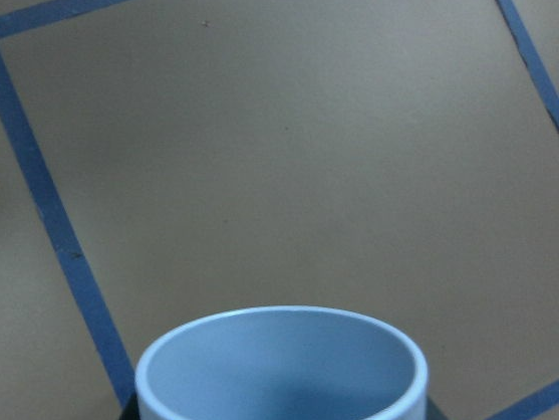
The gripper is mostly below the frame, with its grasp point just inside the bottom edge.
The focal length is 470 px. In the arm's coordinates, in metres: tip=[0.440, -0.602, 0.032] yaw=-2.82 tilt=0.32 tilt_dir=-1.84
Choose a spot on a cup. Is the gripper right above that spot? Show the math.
Cup: pixel (272, 392)
Where the gripper would land: (274, 406)
Offset right in the image ≈ -0.001 m
Offset up in the image ≈ 0.006 m
Image right, in the arm's axes = (cos(yaw), sin(yaw)) = (cos(-2.82), sin(-2.82)) = (-0.949, -0.316)
Image up, in the arm's axes = (-sin(yaw), cos(yaw)) = (0.316, -0.949)
Move = offset right × image right + offset up × image up = -0.001 × (-0.949, -0.316) + 0.006 × (0.316, -0.949) = (0.003, -0.005) m
New position = tip + move = (0.440, -0.602) + (0.003, -0.005) = (0.443, -0.607) m
Distance to move = √(0.003² + (-0.005)²) = 0.006 m
Lined up (within 0.02 m)? 0.006 < 0.02, so yes
